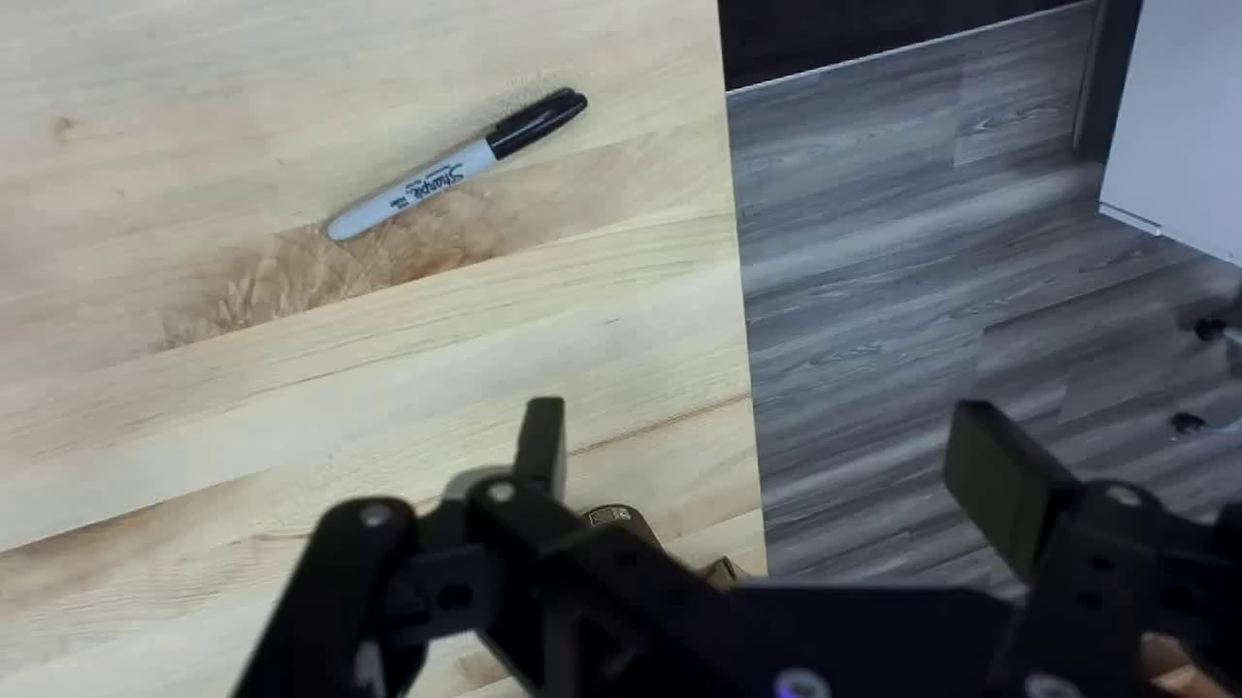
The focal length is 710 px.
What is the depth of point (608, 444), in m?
0.46
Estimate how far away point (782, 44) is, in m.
1.29
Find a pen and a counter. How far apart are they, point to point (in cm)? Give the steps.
Pen: pixel (455, 165), depth ≈ 33.3 cm
Counter: pixel (194, 465), depth ≈ 38.7 cm
Difference in the image plane ≈ 21.5 cm
Depth difference = 38.7 - 33.3 = 5.4 cm
Distance = sqrt(difference in the image plane^2 + depth difference^2) = sqrt(21.5^2 + 5.4^2) = 22.2 cm
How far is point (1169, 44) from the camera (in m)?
1.38
